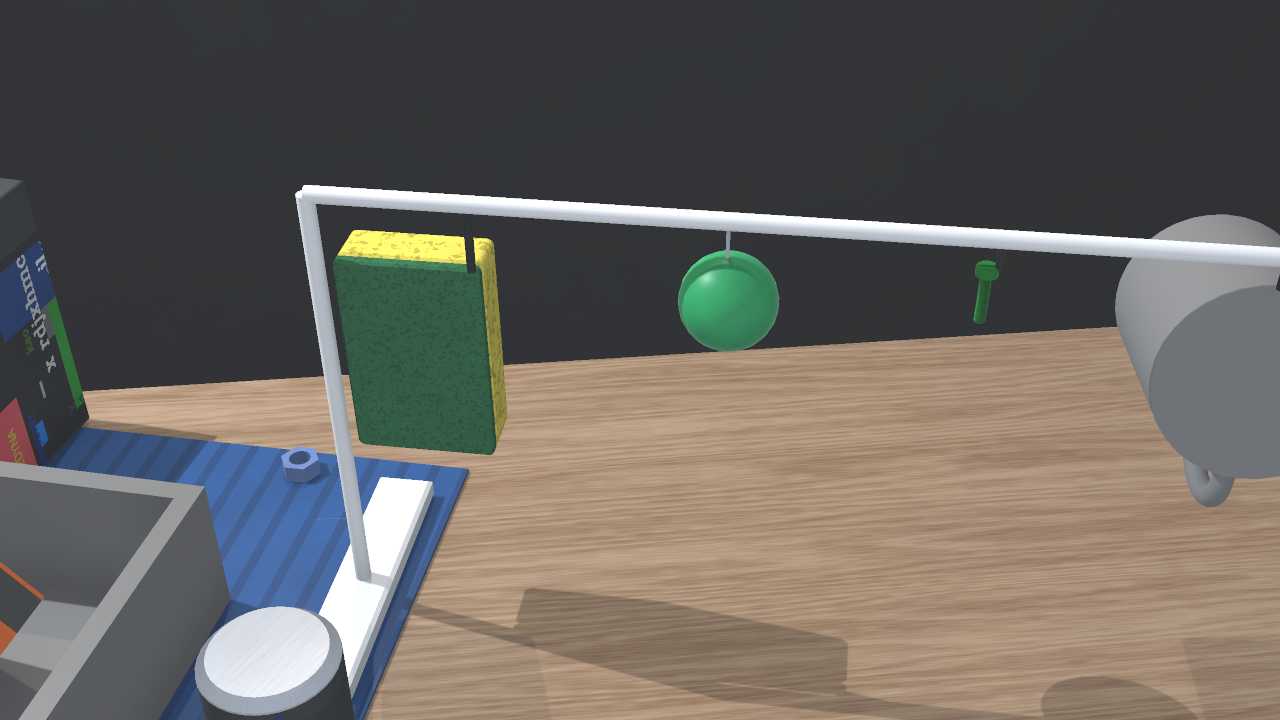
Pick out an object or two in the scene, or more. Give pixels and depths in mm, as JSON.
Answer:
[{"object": "mug", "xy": [1209, 354], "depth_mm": 580}, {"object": "ball", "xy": [728, 301], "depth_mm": 583}]

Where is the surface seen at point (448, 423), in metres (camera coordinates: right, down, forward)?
(-0.089, 0.030, 0.663)

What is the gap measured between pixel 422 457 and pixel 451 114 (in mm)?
348

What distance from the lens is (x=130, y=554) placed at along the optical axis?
711mm

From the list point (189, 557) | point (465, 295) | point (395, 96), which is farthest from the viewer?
point (395, 96)

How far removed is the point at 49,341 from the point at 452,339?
1.003 ft

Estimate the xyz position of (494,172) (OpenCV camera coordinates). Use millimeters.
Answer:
(-113, -146, 1111)

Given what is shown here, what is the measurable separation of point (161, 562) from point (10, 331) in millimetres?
202

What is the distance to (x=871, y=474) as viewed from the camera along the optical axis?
0.817 metres

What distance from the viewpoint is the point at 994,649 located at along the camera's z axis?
70.5 cm

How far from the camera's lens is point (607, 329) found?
1206 millimetres

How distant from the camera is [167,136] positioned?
106.6 centimetres

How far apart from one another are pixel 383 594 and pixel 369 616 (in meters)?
0.017

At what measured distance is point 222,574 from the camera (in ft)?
2.361

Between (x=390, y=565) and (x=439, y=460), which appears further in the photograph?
(x=439, y=460)

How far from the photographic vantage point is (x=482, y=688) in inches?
26.98

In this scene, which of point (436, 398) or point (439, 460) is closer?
point (436, 398)

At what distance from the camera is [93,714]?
1.992ft
